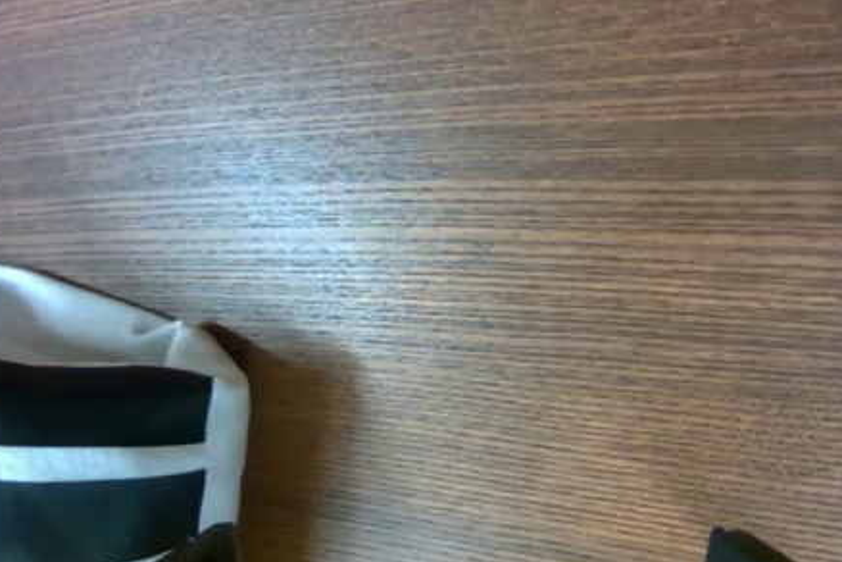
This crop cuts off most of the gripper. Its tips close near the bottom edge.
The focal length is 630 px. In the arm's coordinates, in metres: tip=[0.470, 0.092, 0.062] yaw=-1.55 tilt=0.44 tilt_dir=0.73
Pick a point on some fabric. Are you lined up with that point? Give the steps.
Fabric: pixel (64, 405)
Going straight down, the gripper lands at: (570, 437)
Offset right in the image ≈ -0.114 m
Offset up in the image ≈ 0.011 m
Image right, in the arm's axes = (cos(yaw), sin(yaw)) = (cos(-1.55), sin(-1.55)) = (0.021, -1.000)
Image up, in the arm's axes = (-sin(yaw), cos(yaw)) = (1.000, 0.021)
Move = offset right * image right + offset up * image up = -0.114 * (0.021, -1.000) + 0.011 * (1.000, 0.021) = (0.009, 0.114) m
New position = tip + move = (0.470, 0.092) + (0.009, 0.114) = (0.479, 0.206) m
Length of the move = sqrt(0.009^2 + 0.114^2) = 0.114 m
Lined up (within 0.02 m)? 0.114 >= 0.02, so no
